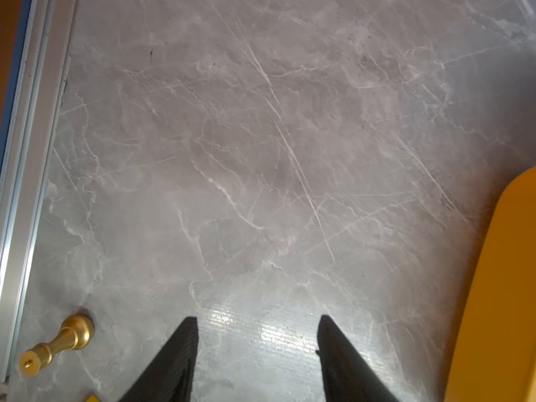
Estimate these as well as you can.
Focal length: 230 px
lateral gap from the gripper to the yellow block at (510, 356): Right by 0.146 meters.
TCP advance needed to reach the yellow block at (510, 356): 0.017 meters.
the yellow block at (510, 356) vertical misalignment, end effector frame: Down by 0.048 meters.
